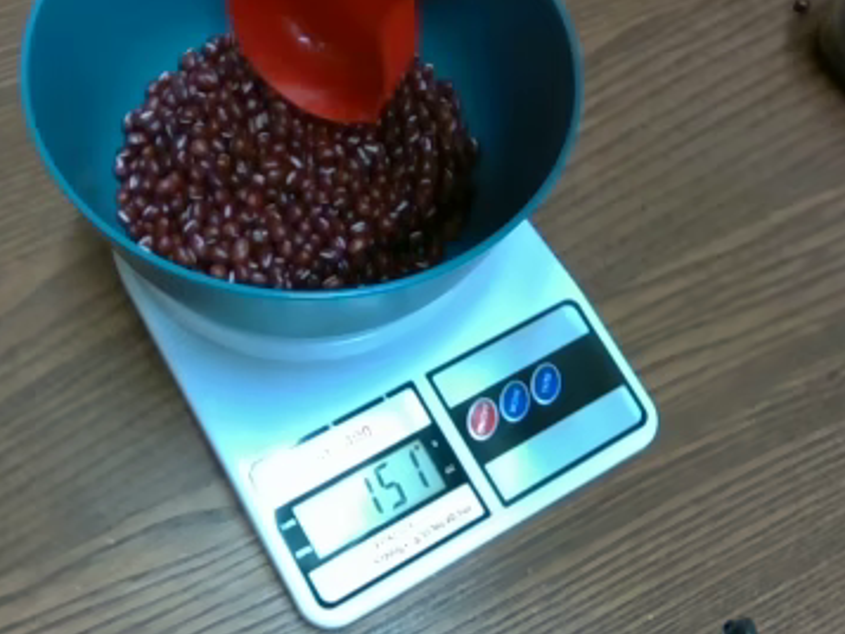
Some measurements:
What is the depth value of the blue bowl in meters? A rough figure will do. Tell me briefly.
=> Depth: 0.26 m.
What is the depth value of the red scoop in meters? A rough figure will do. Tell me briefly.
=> Depth: 0.25 m.
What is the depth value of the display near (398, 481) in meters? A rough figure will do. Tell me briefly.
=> Depth: 0.27 m.
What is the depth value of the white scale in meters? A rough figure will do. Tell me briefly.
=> Depth: 0.27 m.
